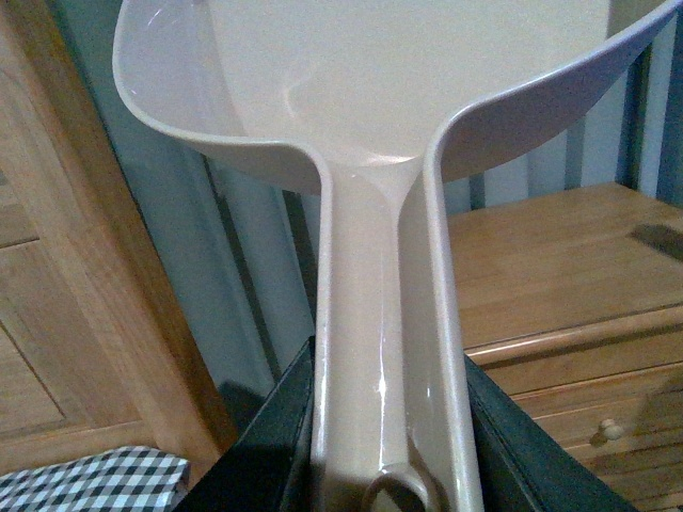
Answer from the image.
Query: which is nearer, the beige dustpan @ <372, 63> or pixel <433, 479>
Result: Pixel <433, 479>.
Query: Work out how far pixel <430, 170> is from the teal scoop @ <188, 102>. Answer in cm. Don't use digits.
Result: Can't see any teal scoop.
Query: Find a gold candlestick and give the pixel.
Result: Not in the image.
